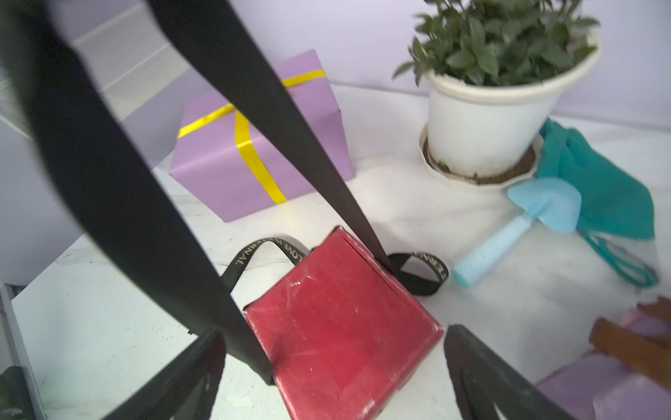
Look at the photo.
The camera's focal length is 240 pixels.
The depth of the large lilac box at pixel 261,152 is 0.31 m.
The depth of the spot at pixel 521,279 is 0.27 m.
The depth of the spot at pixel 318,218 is 0.37 m.
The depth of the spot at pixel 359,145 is 0.44 m.
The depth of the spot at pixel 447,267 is 0.29 m.
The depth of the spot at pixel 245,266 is 0.36 m.
